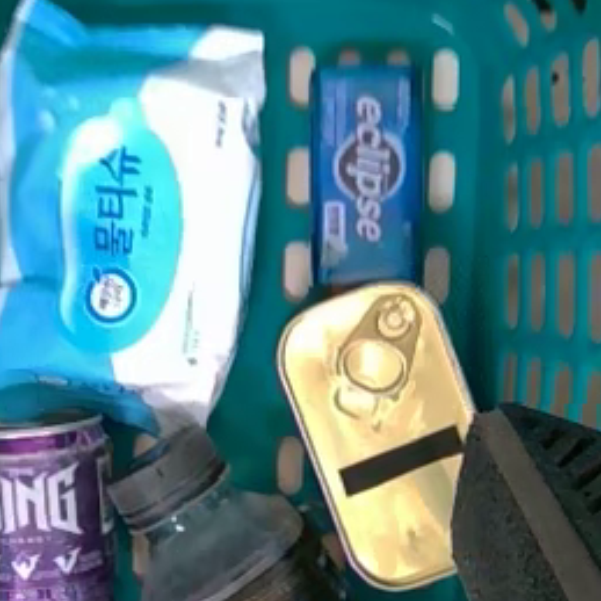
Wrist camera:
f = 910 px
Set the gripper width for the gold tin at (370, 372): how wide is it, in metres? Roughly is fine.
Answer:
Approximately 0.06 metres.
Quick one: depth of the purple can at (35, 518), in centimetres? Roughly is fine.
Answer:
The depth is 30 centimetres.
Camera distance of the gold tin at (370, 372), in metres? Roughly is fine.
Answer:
The camera is 0.30 metres from the gold tin at (370, 372).
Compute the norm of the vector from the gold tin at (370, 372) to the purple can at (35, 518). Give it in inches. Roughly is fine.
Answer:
They're about 5 inches apart.
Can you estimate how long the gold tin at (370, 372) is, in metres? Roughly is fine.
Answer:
I'd say 0.10 metres.
